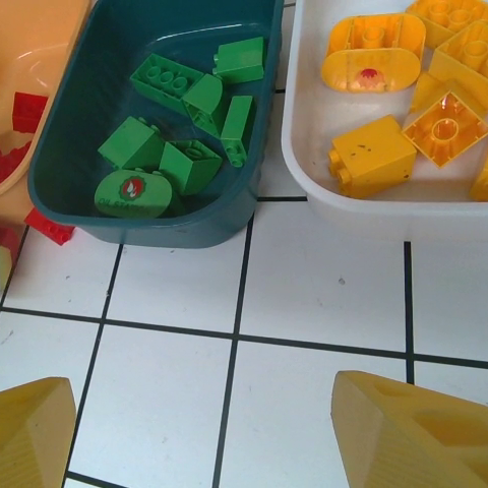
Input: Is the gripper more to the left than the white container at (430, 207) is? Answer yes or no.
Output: Yes
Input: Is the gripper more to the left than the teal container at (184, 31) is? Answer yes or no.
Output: No
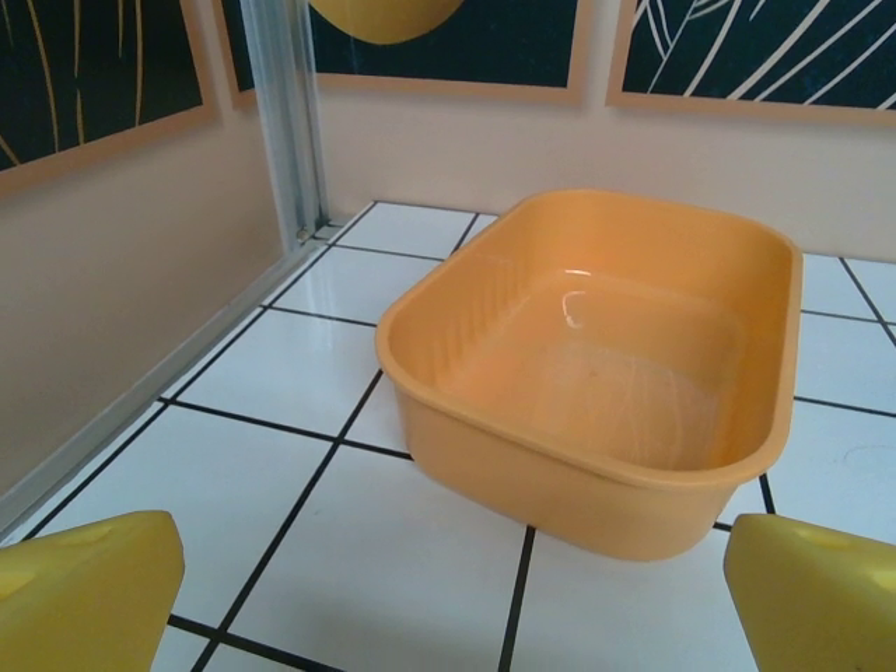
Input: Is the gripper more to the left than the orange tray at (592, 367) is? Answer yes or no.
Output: Yes
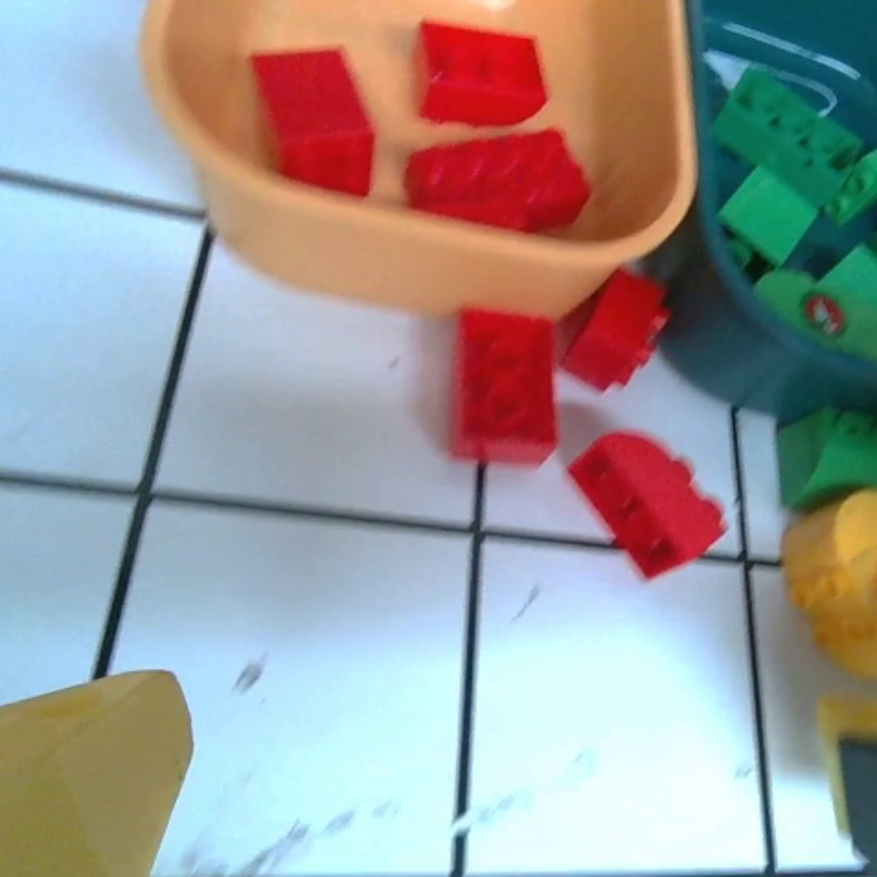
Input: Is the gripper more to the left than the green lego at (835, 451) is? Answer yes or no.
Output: Yes
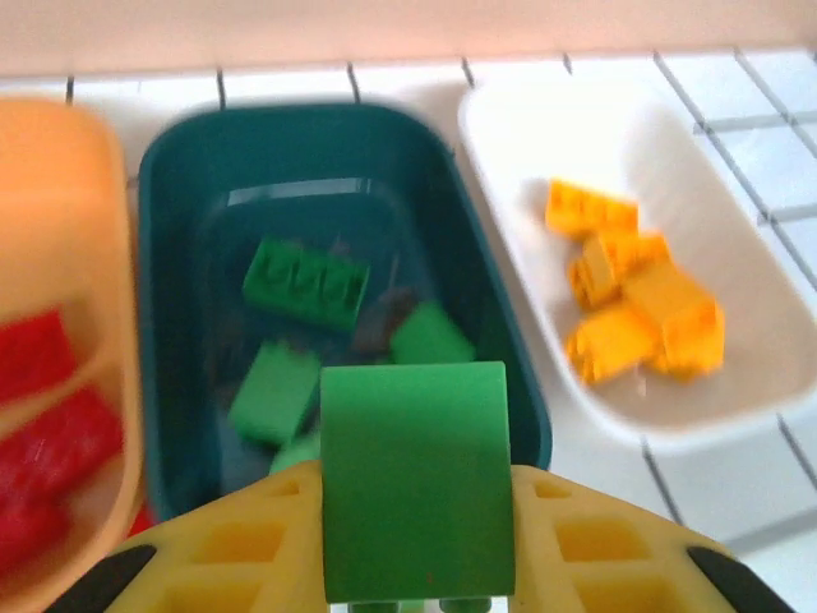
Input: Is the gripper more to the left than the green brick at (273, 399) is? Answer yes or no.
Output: No
